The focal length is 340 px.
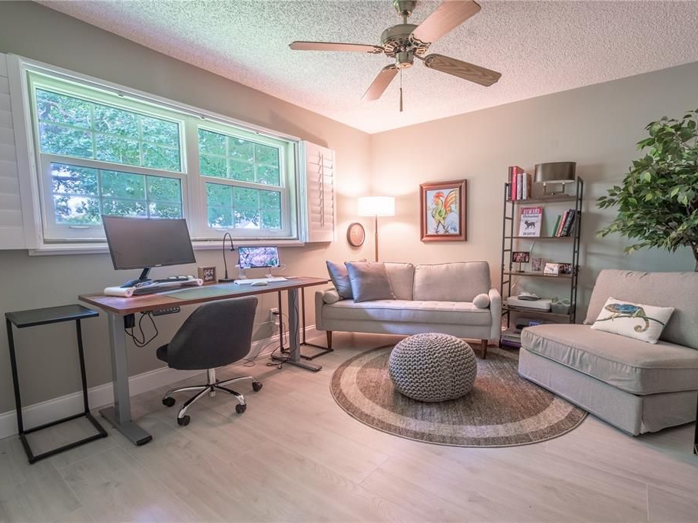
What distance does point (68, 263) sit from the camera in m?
2.22

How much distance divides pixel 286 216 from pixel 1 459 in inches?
101

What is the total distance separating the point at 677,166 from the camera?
6.81 ft

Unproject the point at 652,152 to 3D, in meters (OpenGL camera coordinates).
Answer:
(2.02, 0.73, -2.19)

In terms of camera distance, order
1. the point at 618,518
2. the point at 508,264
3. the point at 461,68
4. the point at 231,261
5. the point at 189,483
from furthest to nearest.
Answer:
the point at 508,264, the point at 231,261, the point at 461,68, the point at 189,483, the point at 618,518

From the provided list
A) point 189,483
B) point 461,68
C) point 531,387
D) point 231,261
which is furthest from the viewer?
point 231,261

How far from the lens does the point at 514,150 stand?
350cm

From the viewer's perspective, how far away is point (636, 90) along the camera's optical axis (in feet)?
9.33

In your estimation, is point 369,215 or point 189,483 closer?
point 189,483

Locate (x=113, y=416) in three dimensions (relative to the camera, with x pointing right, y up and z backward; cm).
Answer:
(-143, -95, -216)

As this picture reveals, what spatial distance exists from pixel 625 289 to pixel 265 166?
3.22m

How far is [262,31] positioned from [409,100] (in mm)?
1596

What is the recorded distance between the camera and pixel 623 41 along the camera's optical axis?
90.9 inches

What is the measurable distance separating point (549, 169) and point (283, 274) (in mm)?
2675

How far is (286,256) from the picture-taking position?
354 centimetres

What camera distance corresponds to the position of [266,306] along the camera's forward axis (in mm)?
3382

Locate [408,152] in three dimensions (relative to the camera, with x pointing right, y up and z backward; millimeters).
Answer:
(755, 1353, -4244)

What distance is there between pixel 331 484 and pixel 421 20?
2.65 meters

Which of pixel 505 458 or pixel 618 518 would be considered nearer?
pixel 618 518

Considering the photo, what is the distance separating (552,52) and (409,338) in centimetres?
233

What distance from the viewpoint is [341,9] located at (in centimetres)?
204

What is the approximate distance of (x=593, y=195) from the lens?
3.10 m

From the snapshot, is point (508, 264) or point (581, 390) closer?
point (581, 390)
